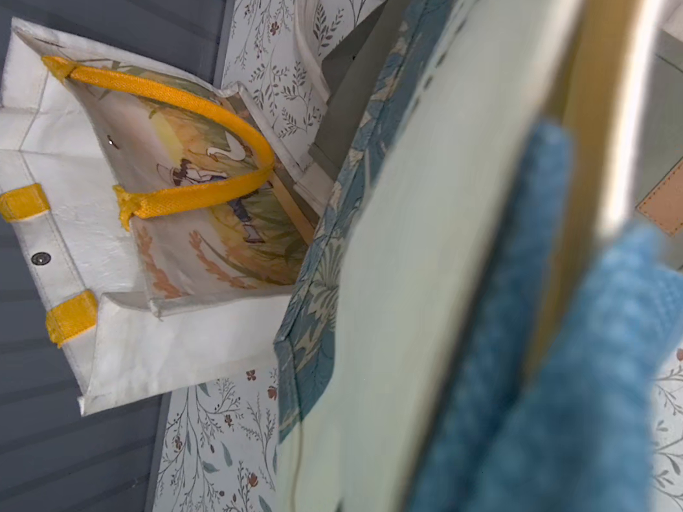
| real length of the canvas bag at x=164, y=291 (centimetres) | 31.9 |
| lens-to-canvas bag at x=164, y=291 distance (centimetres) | 28.3 |
